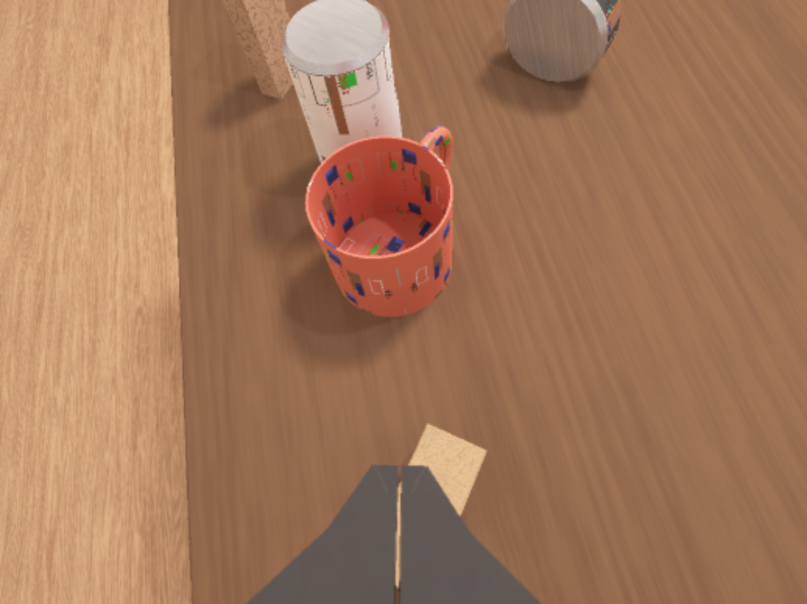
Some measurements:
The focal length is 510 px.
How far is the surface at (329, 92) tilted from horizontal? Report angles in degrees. 90 deg
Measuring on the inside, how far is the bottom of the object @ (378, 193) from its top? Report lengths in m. 0.08 metres
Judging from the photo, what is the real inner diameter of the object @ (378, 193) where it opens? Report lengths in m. 0.08 metres
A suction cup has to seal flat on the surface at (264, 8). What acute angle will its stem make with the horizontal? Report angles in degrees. 0 deg
